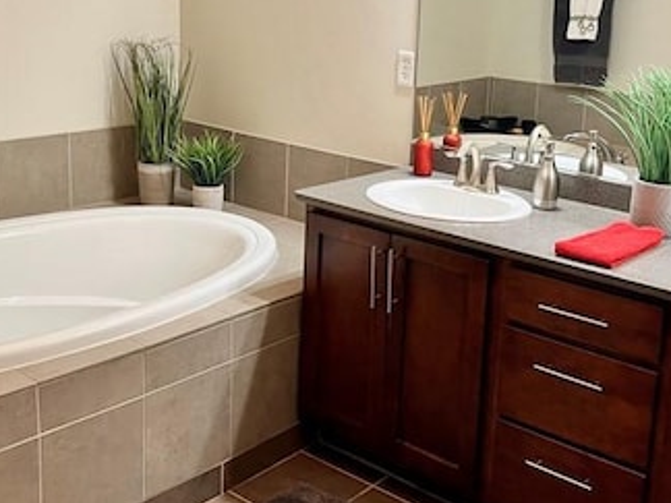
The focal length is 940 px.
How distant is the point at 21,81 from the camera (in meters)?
3.17

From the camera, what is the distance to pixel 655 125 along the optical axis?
2321 mm

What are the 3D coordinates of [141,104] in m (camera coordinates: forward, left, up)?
(3.43, 0.71, 0.54)

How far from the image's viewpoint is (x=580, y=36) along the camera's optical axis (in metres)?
2.61

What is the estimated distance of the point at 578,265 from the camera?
212 cm

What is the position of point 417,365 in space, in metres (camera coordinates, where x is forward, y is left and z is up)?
(2.51, -0.22, -0.30)

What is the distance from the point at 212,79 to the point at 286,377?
4.42 feet

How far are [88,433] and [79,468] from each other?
0.08 metres

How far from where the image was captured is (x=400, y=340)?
253 cm

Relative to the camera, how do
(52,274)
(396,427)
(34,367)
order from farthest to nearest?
1. (52,274)
2. (396,427)
3. (34,367)

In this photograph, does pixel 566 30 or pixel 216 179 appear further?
pixel 216 179

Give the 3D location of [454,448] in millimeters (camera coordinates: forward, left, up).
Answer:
(2473, -310, -507)

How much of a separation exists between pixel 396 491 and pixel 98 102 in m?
1.76

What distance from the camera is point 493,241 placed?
2292 millimetres

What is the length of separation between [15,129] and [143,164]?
47 centimetres

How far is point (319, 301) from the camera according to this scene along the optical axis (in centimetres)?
269

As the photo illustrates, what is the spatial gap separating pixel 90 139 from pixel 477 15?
1.49 m

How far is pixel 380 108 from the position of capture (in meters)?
3.08

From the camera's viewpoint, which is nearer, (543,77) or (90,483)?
(90,483)

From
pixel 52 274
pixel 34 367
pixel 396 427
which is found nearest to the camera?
pixel 34 367

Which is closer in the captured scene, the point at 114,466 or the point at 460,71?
the point at 114,466

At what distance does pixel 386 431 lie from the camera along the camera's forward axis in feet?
8.62

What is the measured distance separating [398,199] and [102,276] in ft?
3.68
